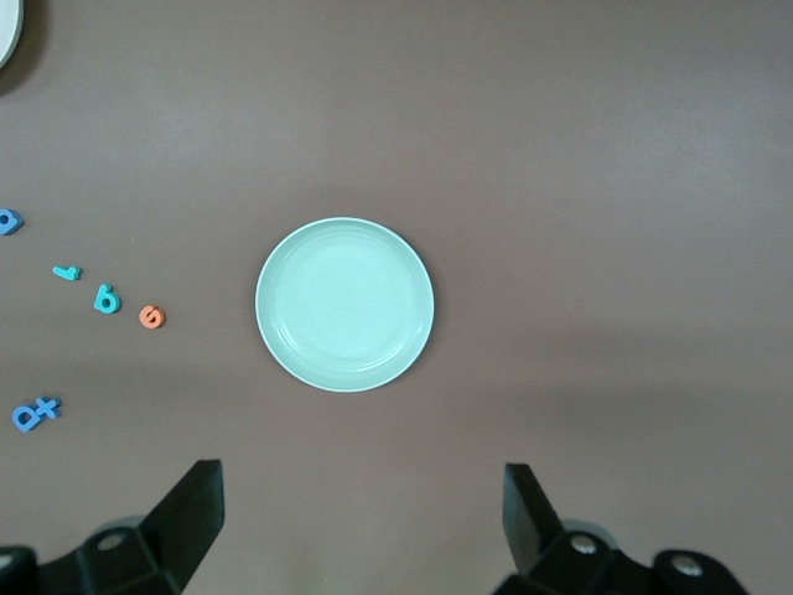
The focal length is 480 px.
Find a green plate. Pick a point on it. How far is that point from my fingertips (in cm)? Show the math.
Where the fingertips would meet: pixel (368, 474), depth ≈ 16.4 cm
Green plate: pixel (345, 304), depth ≈ 55.2 cm
Forward = object depth − fingertip depth = 55.2 − 16.4 = 38.8 cm
Right of the fingertips ≈ -5.2 cm
Down from the fingertips ≈ -5.4 cm
Total distance = √(forward² + right² + down²) = √(38.8² + (-5.2)² + (-5.4)²) = 39.5 cm
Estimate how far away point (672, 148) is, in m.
0.52
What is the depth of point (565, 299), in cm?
55.0
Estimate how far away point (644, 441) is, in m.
0.58
